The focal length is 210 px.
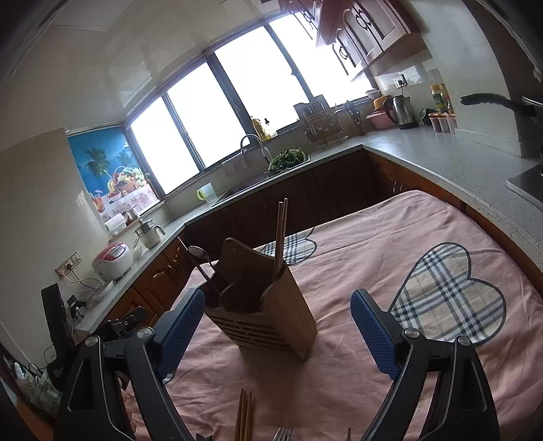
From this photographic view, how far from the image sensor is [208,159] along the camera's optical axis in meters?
2.077

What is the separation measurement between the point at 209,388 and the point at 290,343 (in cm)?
18.2

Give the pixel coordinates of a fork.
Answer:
(283, 434)

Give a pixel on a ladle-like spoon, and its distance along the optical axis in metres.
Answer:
(200,254), 0.321 metres

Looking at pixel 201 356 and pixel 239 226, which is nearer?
pixel 201 356

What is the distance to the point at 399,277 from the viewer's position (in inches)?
11.90

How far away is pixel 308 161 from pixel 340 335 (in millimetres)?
1191

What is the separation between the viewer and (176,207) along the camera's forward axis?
2174 millimetres

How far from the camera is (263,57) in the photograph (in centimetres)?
149.6

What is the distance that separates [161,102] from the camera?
1779 millimetres

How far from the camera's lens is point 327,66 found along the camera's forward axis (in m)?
1.458

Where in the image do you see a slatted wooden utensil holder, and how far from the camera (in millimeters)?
(271,315), 221 millimeters

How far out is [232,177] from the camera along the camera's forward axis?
6.232ft

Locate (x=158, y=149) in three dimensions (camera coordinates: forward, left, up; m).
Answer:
(2.061, 1.399, 0.988)

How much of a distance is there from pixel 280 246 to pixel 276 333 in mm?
109

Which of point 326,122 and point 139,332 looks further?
point 326,122

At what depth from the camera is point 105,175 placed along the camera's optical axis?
154.8 cm

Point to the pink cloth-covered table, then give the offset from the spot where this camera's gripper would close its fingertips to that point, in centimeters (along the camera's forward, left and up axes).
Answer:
[366, 244], offset (29.1, -19.4, 1.1)

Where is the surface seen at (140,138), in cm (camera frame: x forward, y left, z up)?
(200.3, 167.9, 116.6)

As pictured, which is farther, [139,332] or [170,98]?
[170,98]

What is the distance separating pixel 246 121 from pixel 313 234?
1705mm
